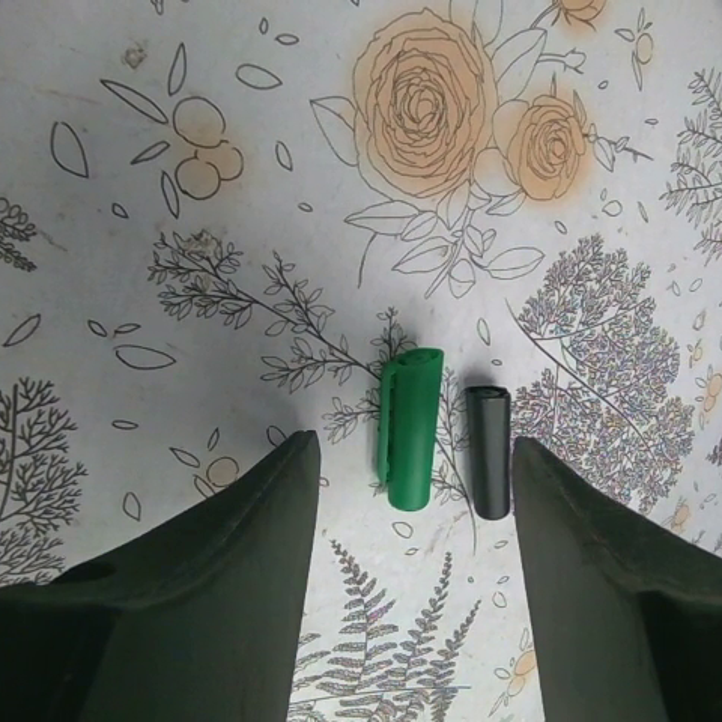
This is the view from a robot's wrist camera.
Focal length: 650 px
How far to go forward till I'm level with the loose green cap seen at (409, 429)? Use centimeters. 0.8
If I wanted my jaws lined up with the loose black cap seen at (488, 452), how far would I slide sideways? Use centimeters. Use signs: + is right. 1.8
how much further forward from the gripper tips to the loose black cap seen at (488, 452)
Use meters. 0.015
